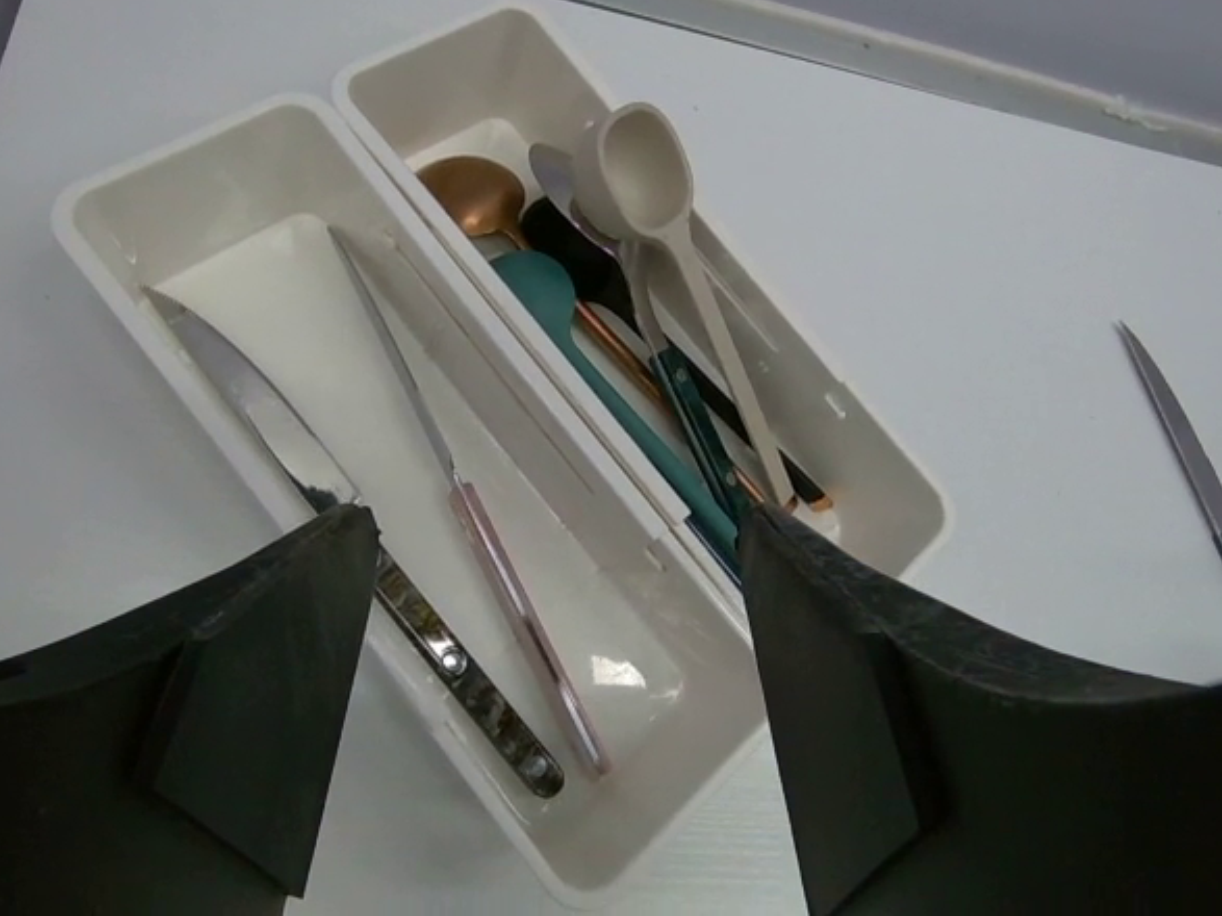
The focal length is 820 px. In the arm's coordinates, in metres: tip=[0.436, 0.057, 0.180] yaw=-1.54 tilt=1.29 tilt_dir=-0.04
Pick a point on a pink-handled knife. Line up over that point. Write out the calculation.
Pink-handled knife: pixel (488, 550)
Spot straight below the gripper: (463, 636)
Offset right in the picture ≈ 0.008 m
Offset up in the picture ≈ 0.032 m
Picture right, in the arm's axes = (cos(yaw), sin(yaw)) = (cos(-1.54), sin(-1.54)) = (0.031, -1.000)
Picture up, in the arm's axes = (-sin(yaw), cos(yaw)) = (1.000, 0.031)
Move = offset right × picture right + offset up × picture up = 0.008 × (0.031, -1.000) + 0.032 × (1.000, 0.031) = (0.032, -0.007) m
New position = tip + move = (0.436, 0.057) + (0.032, -0.007) = (0.468, 0.050) m
Length of the move = √(0.032² + (-0.007)²) = 0.033 m
Already lined up (within 0.02 m)? 0.033 ≥ 0.02, so no
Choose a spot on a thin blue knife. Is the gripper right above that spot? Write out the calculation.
Thin blue knife: pixel (1154, 379)
Spot straight below the gripper: (463, 636)
Offset right in the picture ≈ 0.364 m
Offset up in the picture ≈ 0.146 m
Picture right, in the arm's axes = (cos(yaw), sin(yaw)) = (cos(-1.54), sin(-1.54)) = (0.031, -1.000)
Picture up, in the arm's axes = (-sin(yaw), cos(yaw)) = (1.000, 0.031)
Move = offset right × picture right + offset up × picture up = 0.364 × (0.031, -1.000) + 0.146 × (1.000, 0.031) = (0.157, -0.359) m
New position = tip + move = (0.436, 0.057) + (0.157, -0.359) = (0.593, -0.302) m
Length of the move = √(0.157² + (-0.359)²) = 0.392 m
Lined up (within 0.02 m)? 0.392 ≥ 0.02, so no
